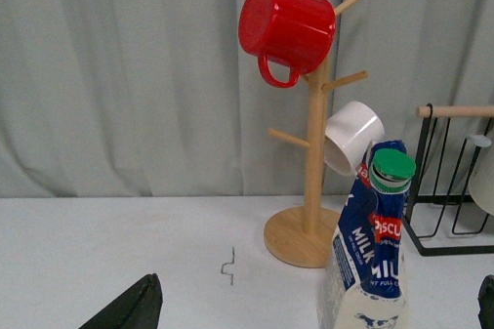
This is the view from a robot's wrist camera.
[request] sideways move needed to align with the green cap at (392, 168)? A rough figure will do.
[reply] Right 7 centimetres
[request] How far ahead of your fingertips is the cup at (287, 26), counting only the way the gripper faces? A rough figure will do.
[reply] Approx. 29 centimetres
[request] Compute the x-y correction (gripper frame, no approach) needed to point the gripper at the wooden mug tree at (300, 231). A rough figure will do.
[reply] Right 2 centimetres and down 23 centimetres
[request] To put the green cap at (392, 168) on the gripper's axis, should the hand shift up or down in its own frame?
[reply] Down
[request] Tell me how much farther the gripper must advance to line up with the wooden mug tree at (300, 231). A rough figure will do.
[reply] Approx. 34 centimetres
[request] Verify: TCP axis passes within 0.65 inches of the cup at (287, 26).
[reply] No
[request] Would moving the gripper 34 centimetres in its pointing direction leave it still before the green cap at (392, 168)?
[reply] No
